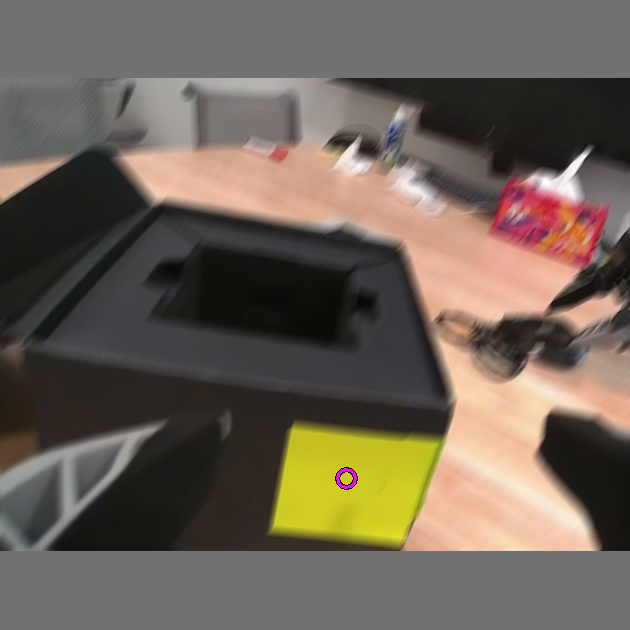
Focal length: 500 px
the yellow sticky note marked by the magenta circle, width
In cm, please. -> 7.9
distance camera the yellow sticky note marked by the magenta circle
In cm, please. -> 26.1
